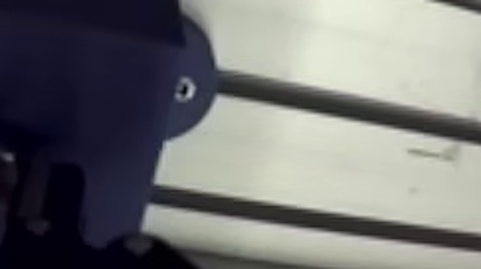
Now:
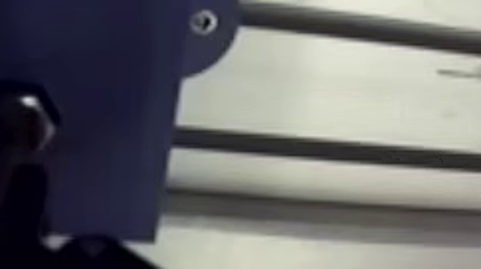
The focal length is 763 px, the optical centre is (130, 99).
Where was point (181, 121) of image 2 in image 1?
[158, 180]
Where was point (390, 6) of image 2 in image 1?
[367, 87]
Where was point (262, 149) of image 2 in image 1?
[230, 211]
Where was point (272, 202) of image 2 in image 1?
[236, 262]
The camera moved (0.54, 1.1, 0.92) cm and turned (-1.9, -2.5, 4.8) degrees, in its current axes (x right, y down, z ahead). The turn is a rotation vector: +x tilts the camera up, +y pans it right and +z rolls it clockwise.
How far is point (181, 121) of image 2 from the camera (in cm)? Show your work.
In image 1: (158, 180)
Lens distortion: small
With the camera's turn undone = (158, 180) rotated by (1.9, 2.5, -4.8) degrees = (197, 151)
Parallax in y = 151 - 121 = 30 px
Pixels from centre = 151 - 99 = 52 px
Depth = (focal length · move down - pixels from centre · move ahead) / parallax = (763 · 1.1 - 52 · 0.92) / 30 = (839.3 - 47.84) / 30 = 791.46 / 30 = 26.4 cm
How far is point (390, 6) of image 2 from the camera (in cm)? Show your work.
In image 1: (367, 87)
Lens distortion: too large to triangulate
Depth ≈ 23.7 cm
